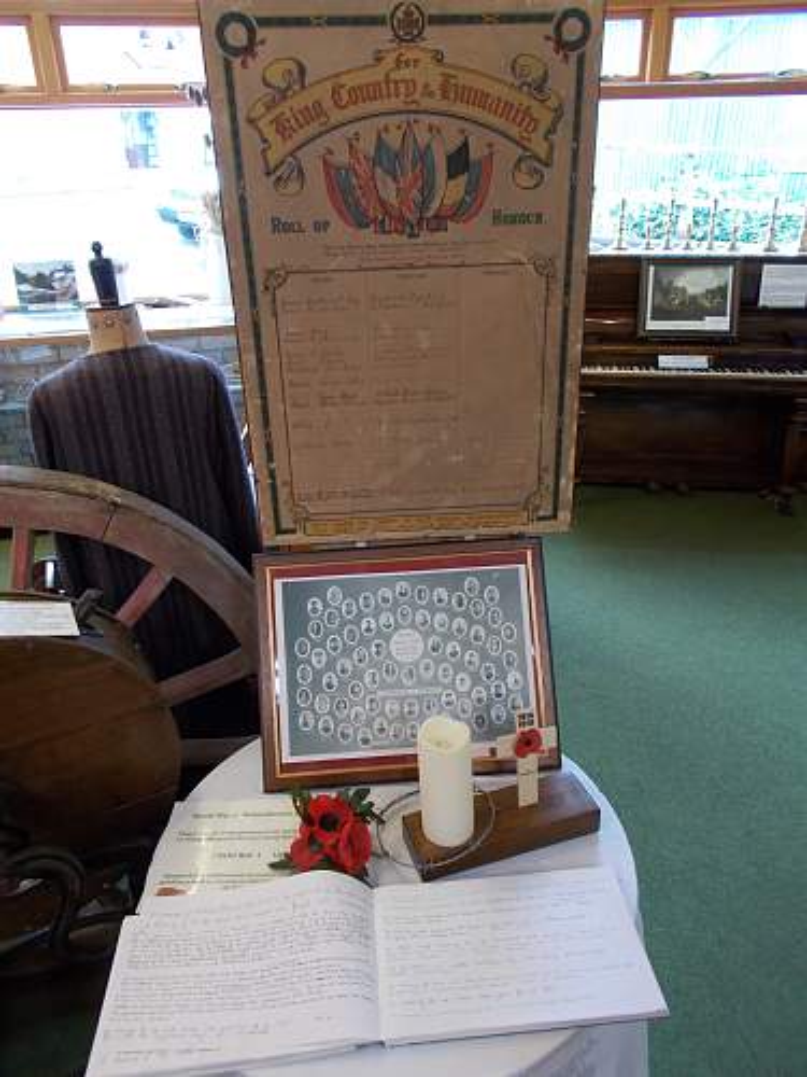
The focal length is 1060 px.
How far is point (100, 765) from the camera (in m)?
1.288
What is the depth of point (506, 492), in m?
1.241
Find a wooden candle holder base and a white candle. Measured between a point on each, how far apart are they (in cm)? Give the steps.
Wooden candle holder base: pixel (511, 826), depth: about 112.1 cm
White candle: pixel (446, 780), depth: about 107.0 cm
Difference in the image plane: about 9.2 cm
Depth difference = 112.1 - 107.0 = 5.1 cm
Distance = sqrt(difference in the image plane^2 + depth difference^2) = sqrt(9.2^2 + 5.1^2) = 10.5 cm
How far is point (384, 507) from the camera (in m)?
1.235
